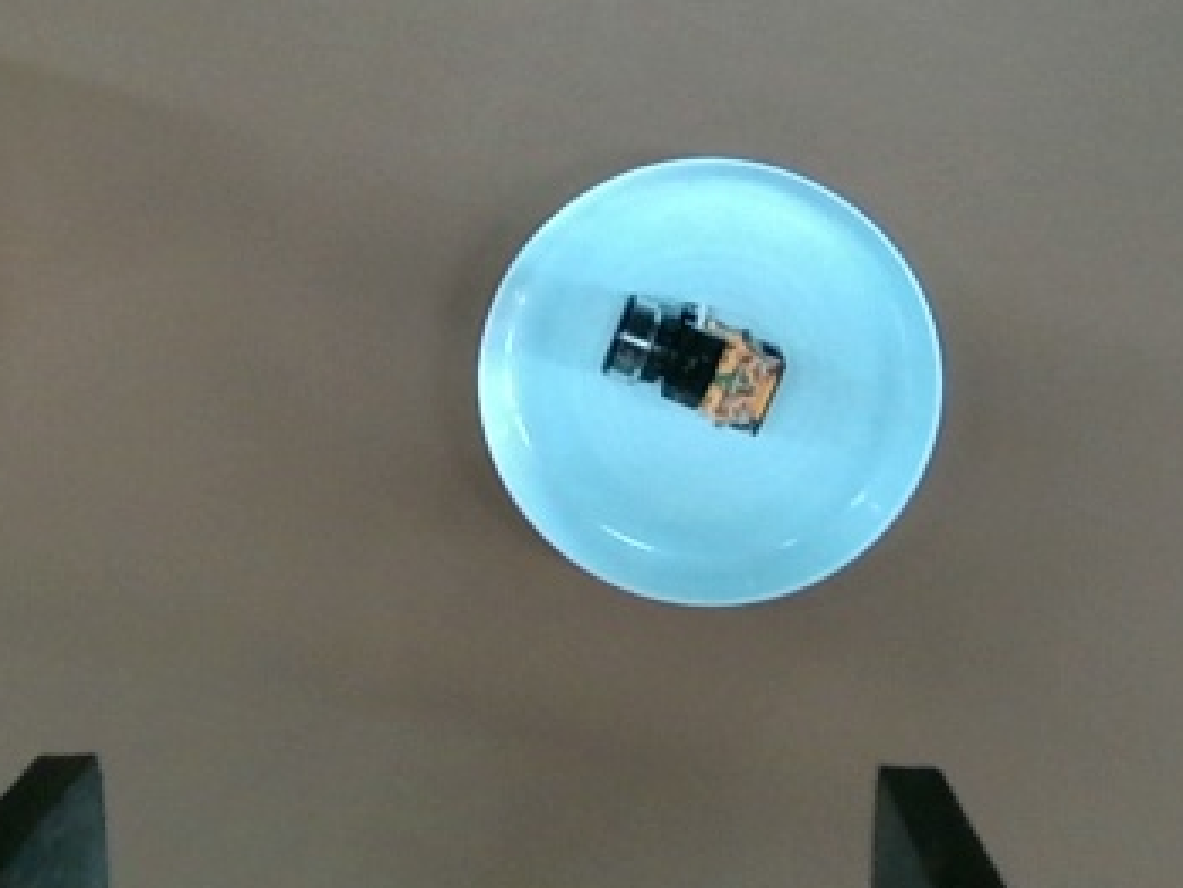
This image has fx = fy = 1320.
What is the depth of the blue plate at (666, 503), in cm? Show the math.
Physical span ≈ 18.3 cm
Edge pixels: (551, 541), (870, 222)
Span in pixels = sqrt((870 - 551)^2 + (541 - 222)^2) = 451 px
Distance from the camera = focal length * physical span / span in pixels = 1320 * 18.3 / 451 = 53.6 cm
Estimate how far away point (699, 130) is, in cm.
52.5
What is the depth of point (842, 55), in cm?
51.4
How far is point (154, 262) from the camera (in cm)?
55.5
